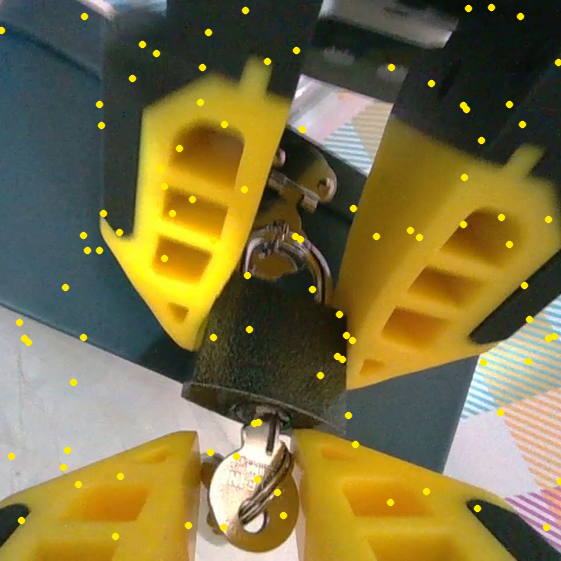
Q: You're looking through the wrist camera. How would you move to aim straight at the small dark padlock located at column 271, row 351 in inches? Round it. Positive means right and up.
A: +0, +1
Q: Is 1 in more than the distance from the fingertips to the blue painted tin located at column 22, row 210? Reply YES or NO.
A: NO.
